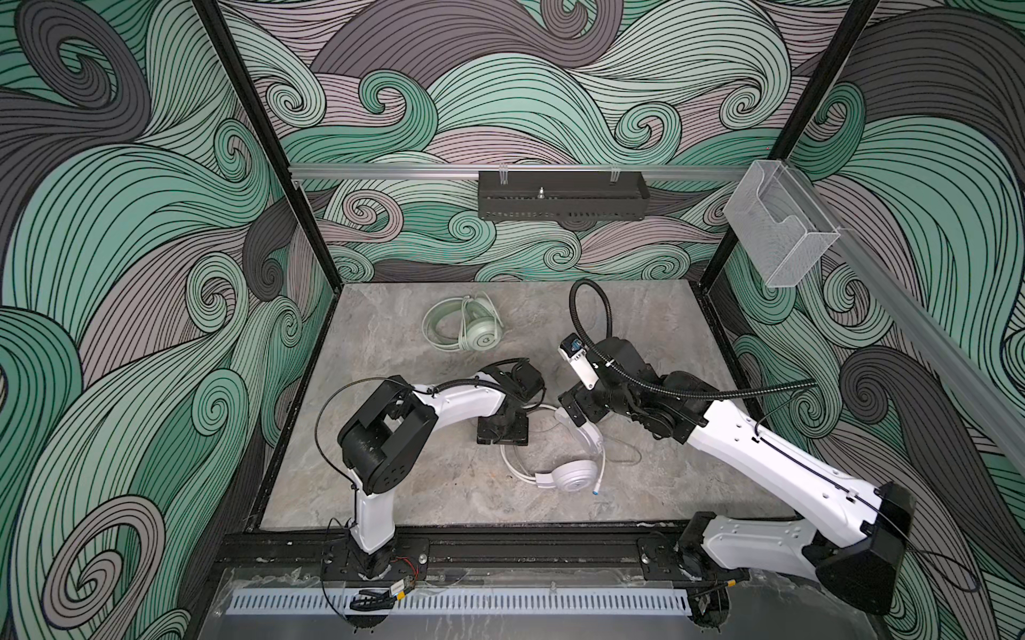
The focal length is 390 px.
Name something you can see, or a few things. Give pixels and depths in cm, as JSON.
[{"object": "mint green headphones", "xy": [466, 324], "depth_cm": 103.6}]
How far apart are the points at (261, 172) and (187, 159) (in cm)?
23.1
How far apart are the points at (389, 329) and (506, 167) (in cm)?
56.5
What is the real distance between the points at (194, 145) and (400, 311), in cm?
60.5
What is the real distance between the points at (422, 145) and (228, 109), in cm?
40.0
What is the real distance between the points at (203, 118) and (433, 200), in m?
0.509
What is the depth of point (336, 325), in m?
1.143
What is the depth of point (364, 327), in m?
1.137
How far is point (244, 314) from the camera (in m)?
0.850
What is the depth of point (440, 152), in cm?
96.7
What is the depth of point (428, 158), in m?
0.974
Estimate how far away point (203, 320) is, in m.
0.733
